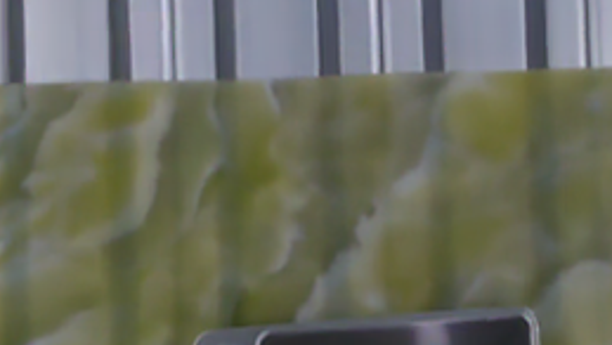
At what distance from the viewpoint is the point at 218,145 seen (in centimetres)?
41.7

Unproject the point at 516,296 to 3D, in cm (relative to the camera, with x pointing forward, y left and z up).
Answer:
(39.7, -7.9, -4.7)

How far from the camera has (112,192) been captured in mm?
419

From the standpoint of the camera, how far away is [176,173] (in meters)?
0.417

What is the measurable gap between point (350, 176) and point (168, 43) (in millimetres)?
87

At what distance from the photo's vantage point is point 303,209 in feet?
1.345

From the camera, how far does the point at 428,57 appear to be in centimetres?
41.4

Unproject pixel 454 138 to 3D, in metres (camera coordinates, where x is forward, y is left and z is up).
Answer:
(0.407, -0.057, 0.013)

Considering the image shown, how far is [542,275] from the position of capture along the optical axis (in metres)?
0.397

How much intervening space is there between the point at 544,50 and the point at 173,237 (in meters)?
0.160

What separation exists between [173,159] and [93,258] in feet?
0.159

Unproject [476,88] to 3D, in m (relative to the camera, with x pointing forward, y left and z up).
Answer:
(0.408, -0.065, 0.032)

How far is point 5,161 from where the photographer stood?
1.393 ft

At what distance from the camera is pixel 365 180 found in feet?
1.341

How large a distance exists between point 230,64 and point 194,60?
1.4 cm

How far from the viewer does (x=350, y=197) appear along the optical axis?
409 millimetres

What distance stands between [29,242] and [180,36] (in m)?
0.097

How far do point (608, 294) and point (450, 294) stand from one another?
0.198ft
